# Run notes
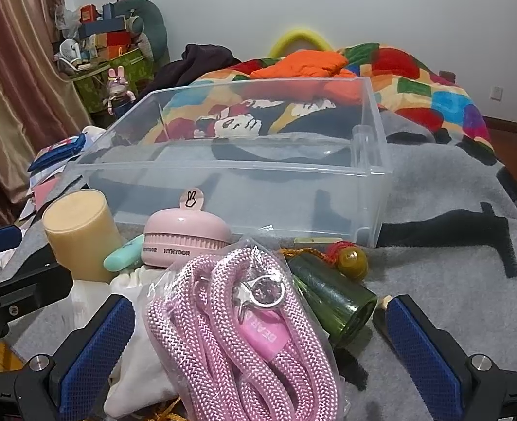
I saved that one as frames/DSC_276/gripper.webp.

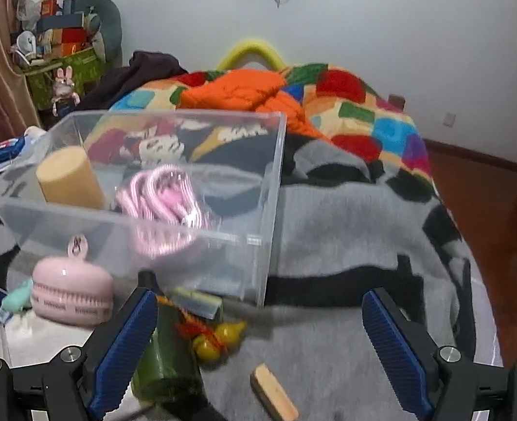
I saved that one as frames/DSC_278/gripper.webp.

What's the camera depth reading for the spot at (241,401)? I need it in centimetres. 16.2
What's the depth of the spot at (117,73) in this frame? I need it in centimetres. 88.2
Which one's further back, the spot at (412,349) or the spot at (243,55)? spot at (243,55)
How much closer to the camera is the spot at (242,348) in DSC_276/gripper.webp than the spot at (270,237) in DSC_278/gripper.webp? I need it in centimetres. 3.7
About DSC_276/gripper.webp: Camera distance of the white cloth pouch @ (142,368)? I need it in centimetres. 13.7
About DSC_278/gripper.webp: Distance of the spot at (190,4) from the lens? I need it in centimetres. 146.0
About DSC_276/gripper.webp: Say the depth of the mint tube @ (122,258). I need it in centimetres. 18.9
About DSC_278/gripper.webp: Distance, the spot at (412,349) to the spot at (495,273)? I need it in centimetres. 141.8
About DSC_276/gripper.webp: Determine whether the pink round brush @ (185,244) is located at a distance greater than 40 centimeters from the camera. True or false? false
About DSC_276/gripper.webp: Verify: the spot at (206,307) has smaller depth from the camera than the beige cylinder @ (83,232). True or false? true
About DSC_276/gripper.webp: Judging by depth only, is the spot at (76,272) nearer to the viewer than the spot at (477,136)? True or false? true
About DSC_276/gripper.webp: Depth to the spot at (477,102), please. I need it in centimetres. 150.6
